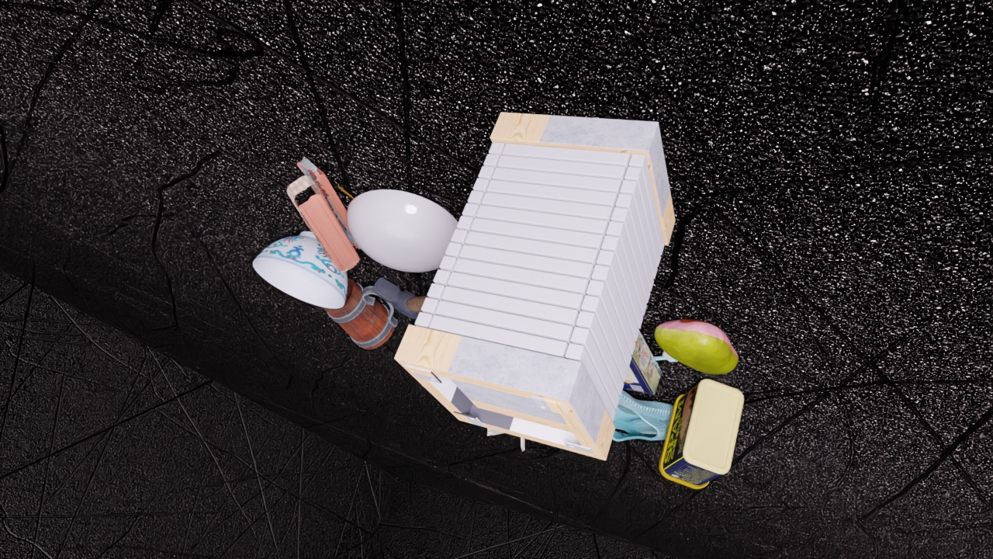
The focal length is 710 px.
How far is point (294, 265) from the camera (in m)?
1.027
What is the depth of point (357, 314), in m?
1.149
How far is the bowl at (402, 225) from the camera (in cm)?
87.8
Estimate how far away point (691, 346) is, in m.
0.849
